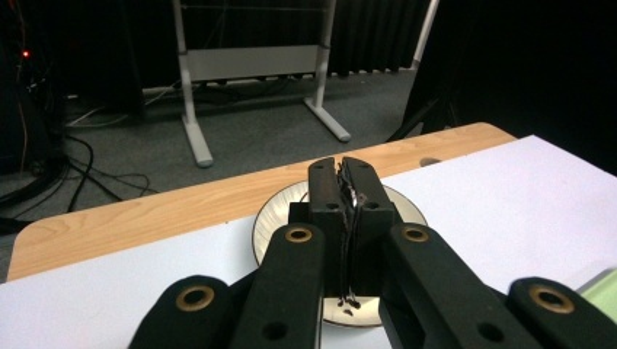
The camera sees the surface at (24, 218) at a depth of 1118 millimeters.
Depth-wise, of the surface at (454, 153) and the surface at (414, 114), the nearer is the surface at (454, 153).
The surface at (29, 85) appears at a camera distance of 1191 millimeters.
